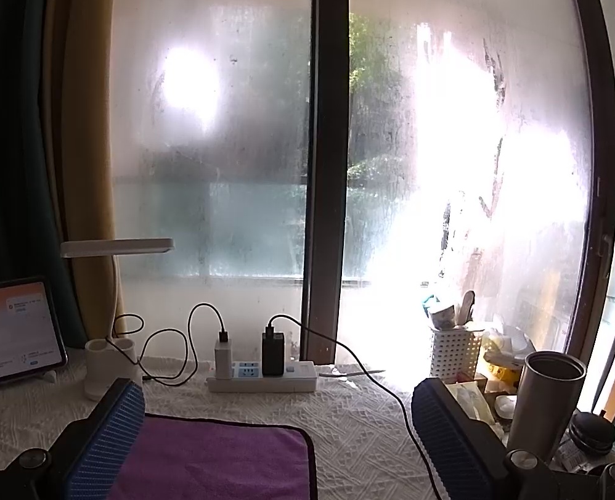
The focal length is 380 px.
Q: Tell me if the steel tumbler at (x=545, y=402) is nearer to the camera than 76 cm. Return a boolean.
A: True
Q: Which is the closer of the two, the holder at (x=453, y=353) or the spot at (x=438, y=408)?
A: The spot at (x=438, y=408)
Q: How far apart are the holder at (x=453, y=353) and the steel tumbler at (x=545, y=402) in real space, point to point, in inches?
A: 10.0 in
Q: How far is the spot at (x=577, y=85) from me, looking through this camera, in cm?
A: 81.5 cm
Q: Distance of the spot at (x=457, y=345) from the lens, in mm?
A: 611 mm
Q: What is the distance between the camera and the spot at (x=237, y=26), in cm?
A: 72.1 cm
